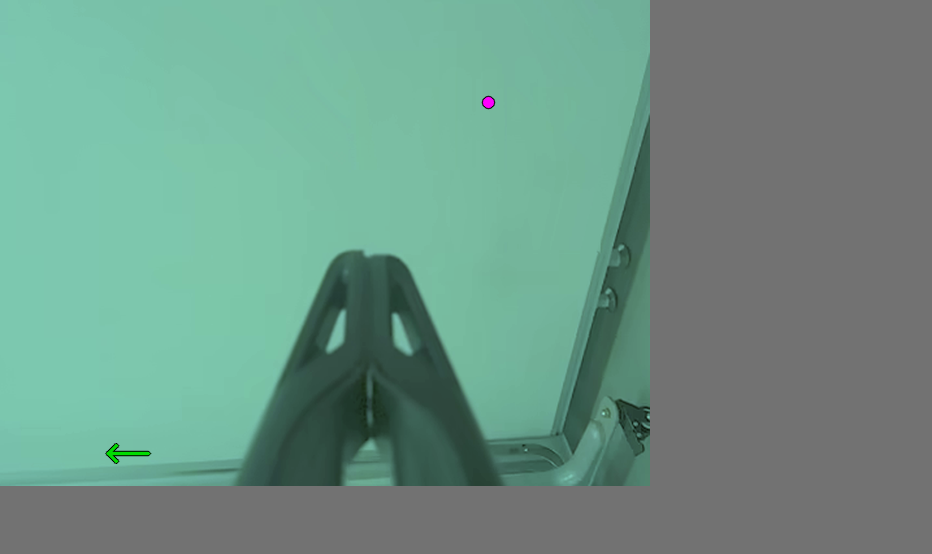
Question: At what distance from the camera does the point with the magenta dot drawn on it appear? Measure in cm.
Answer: 76.7 cm

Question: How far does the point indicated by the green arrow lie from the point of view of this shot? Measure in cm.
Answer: 108.9 cm

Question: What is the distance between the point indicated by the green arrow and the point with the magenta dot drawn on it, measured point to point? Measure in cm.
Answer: 83.2 cm

